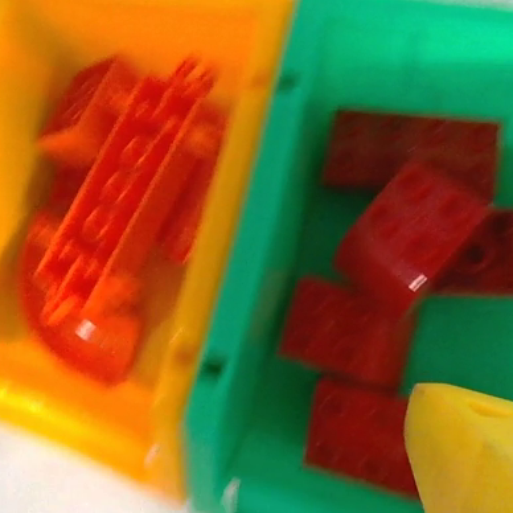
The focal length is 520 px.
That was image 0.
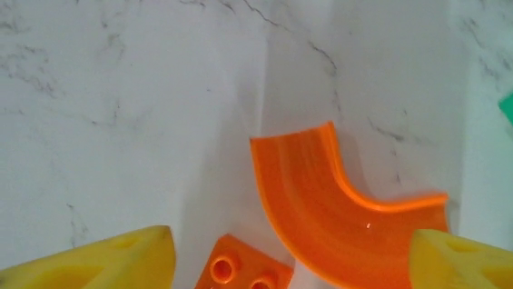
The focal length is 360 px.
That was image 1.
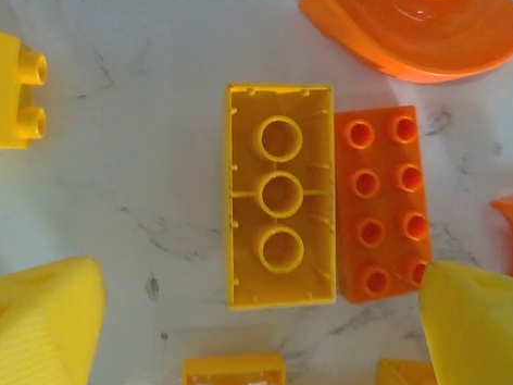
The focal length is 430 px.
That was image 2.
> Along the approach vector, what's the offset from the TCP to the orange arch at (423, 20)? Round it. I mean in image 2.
About 8 cm along the axis.
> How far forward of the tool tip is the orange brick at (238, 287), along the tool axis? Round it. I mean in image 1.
The orange brick at (238, 287): 2 cm.
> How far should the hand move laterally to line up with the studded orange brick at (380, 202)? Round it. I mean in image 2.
Should be 4 cm right.
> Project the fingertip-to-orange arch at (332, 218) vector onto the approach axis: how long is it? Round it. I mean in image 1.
I'd say 3 cm.
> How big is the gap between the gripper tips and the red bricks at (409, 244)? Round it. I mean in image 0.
Roughly 11 cm.
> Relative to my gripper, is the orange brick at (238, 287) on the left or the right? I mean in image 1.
That's left.
